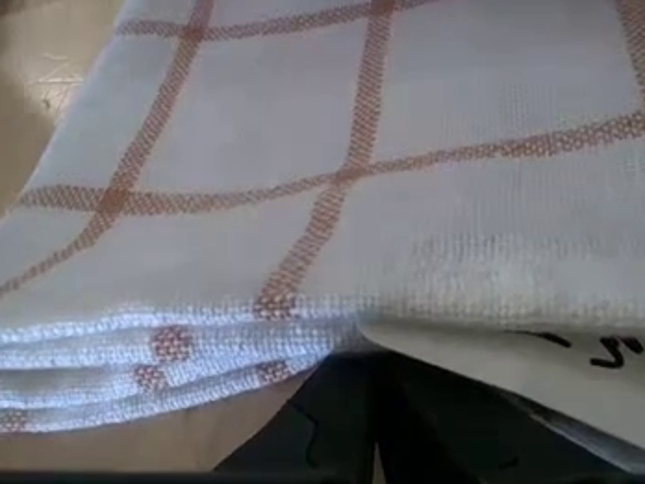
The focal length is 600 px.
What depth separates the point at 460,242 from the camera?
0.100 m

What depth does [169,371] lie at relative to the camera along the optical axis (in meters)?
0.105

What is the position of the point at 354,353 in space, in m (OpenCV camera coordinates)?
(0.005, 0.017, 0.090)

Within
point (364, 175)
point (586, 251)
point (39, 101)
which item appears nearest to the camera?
point (586, 251)

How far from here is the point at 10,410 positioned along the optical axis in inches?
4.74

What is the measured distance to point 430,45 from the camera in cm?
14.4

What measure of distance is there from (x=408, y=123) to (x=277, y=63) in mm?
43

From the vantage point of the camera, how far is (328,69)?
149 millimetres

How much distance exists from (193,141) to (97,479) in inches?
4.53

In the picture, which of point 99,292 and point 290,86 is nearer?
point 99,292

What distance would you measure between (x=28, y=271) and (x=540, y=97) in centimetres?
11.0

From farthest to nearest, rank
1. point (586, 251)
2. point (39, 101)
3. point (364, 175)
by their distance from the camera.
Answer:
point (39, 101) > point (364, 175) > point (586, 251)

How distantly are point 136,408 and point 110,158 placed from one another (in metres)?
0.059

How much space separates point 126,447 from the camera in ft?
0.397

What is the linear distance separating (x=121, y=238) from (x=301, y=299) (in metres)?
0.047

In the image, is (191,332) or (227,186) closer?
(191,332)

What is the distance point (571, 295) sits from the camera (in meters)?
0.091

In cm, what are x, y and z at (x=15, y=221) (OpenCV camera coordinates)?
(-6.8, -0.4, 13.2)

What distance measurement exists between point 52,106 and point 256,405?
0.136 m

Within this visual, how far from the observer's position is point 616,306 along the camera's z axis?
89mm

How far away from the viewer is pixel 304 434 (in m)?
0.064

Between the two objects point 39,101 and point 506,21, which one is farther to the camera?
point 39,101

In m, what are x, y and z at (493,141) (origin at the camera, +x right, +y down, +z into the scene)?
(0.034, -0.020, 0.120)
